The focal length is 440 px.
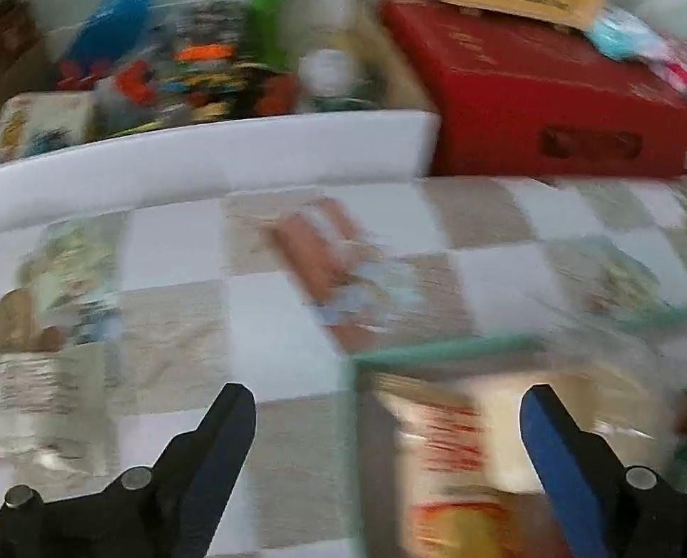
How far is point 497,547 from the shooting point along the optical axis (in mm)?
117

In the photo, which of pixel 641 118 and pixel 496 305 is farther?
pixel 641 118

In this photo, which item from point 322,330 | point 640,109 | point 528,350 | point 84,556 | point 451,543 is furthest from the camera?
point 640,109

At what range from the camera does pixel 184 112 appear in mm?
348

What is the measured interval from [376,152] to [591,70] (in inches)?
10.91

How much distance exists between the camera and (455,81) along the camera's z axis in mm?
313

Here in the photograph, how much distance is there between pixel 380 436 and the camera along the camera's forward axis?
0.161m

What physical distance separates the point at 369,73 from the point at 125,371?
356mm

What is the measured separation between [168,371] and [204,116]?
10.19 inches

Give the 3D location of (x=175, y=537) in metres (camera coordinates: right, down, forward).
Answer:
(-0.032, 0.047, 0.066)

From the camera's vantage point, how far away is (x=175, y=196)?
0.909 ft

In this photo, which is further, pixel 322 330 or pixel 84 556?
pixel 322 330

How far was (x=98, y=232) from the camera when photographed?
0.771 feet

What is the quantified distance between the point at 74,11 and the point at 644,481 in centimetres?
64.7

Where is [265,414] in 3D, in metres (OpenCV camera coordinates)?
(-0.035, 0.060, 0.188)

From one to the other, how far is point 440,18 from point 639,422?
425 millimetres

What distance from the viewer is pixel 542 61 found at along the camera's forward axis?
0.356 m

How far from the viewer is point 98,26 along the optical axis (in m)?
0.363

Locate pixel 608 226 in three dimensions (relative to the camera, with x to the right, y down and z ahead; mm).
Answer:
(185, -37, 267)

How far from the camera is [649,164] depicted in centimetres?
38.6

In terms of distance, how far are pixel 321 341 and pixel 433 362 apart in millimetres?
56

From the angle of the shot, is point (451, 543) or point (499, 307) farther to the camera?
point (499, 307)

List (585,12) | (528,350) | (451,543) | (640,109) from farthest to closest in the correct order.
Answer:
(585,12)
(640,109)
(528,350)
(451,543)
